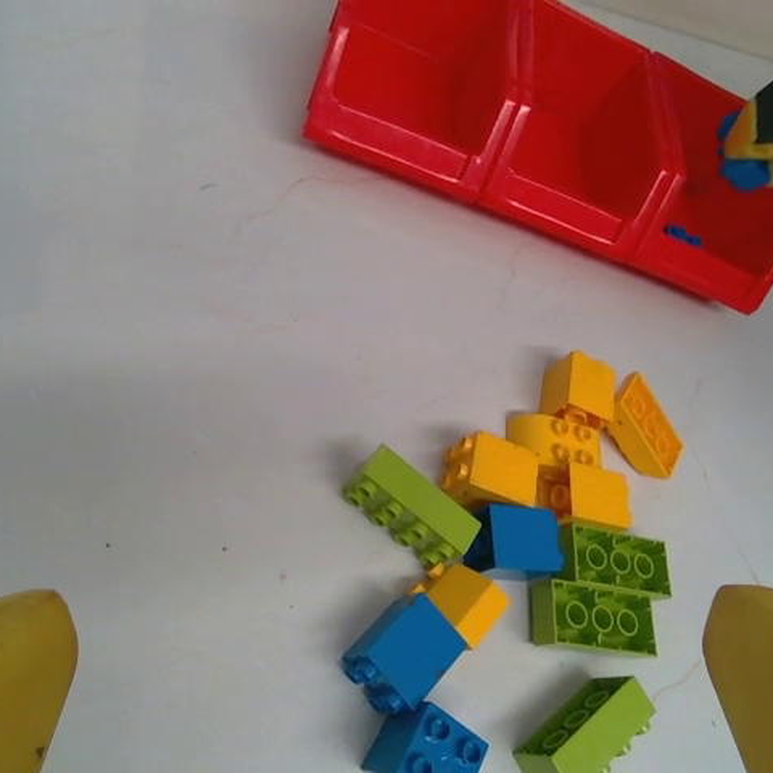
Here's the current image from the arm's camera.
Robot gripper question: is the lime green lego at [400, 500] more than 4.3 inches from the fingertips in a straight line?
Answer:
yes
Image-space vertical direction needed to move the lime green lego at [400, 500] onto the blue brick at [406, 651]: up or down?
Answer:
down
